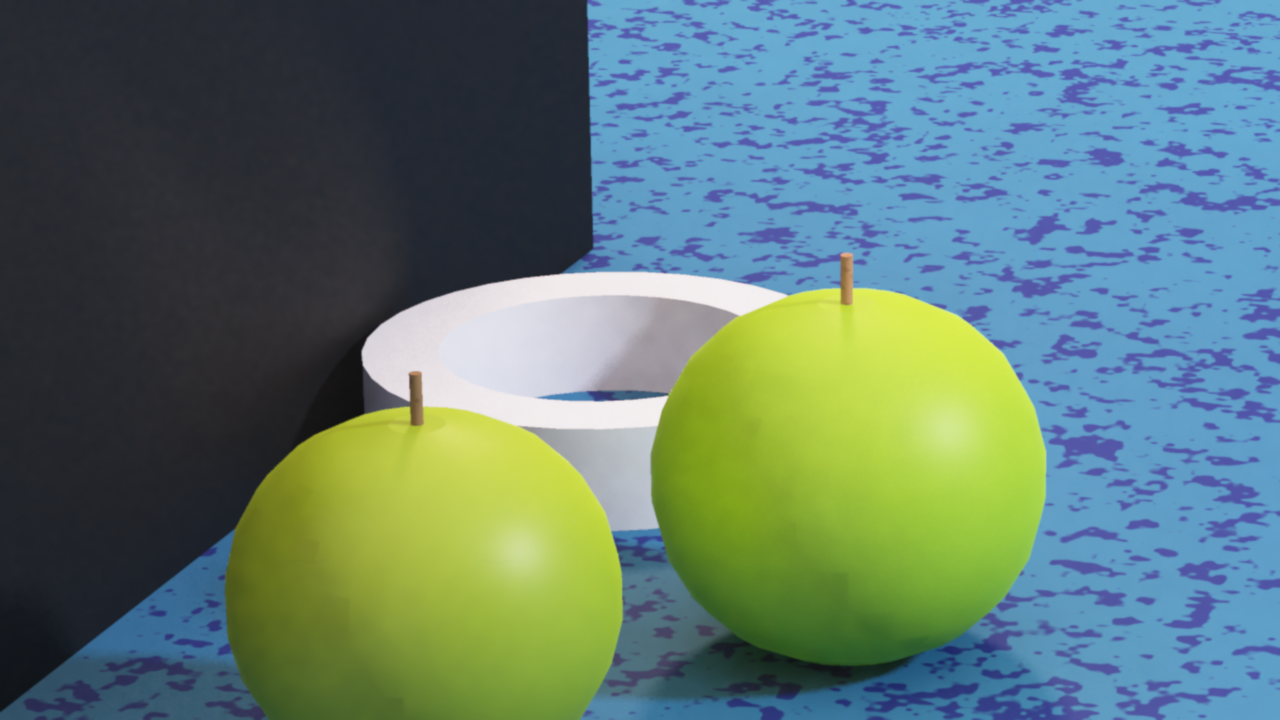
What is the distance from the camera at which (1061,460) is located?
1.027 m

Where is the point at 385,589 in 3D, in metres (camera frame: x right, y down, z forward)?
(-0.047, 0.042, 0.825)

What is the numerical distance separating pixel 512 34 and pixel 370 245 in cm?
9.3

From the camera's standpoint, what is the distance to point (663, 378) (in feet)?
3.527

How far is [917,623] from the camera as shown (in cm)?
89.0

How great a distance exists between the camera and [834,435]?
87.6 cm

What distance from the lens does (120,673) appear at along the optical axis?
0.920 m

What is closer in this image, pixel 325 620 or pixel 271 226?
pixel 325 620

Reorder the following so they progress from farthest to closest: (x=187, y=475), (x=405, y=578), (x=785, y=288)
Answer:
(x=785, y=288)
(x=187, y=475)
(x=405, y=578)

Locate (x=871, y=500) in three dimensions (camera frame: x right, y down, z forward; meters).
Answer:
(0.045, 0.027, 0.875)

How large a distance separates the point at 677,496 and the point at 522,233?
0.829 feet

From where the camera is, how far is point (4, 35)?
876 mm

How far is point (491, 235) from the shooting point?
1.119 m

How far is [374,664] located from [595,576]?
47 millimetres

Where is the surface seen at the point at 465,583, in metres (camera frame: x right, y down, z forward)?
(-0.032, 0.041, 0.826)

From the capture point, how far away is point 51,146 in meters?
0.899

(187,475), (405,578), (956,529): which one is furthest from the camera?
(187,475)

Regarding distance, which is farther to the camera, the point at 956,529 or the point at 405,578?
the point at 956,529

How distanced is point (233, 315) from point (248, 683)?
5.97 inches

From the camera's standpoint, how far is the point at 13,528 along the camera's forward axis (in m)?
0.900

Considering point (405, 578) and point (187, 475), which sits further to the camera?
point (187, 475)

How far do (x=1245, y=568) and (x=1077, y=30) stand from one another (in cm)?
44.8

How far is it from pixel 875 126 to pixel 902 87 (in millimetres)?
42
